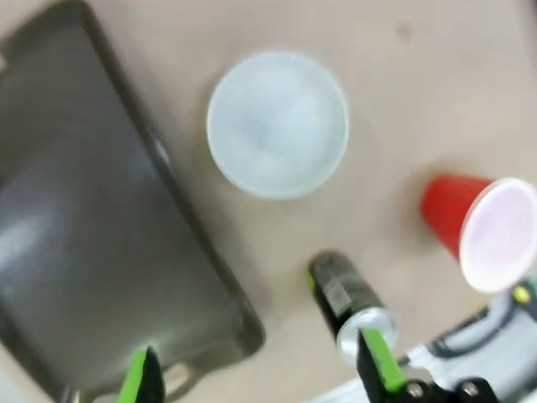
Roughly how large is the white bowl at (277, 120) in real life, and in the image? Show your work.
Physical size: about 13.2 cm
Edges: (278, 52), (278, 198)
Size in the image = 198 - 52 = 146 px
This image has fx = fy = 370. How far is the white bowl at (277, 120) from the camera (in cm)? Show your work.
Depth = focal length * physical size / size in the image = 370 * 13.2 / 146 = 33.5 cm
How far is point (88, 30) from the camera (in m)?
0.272
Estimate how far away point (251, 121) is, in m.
0.322
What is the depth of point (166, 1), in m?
0.285
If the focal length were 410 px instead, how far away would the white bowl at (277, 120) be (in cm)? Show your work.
Depth = focal length * physical size / size in the image = 410 * 13.2 / 146 = 37.1 cm
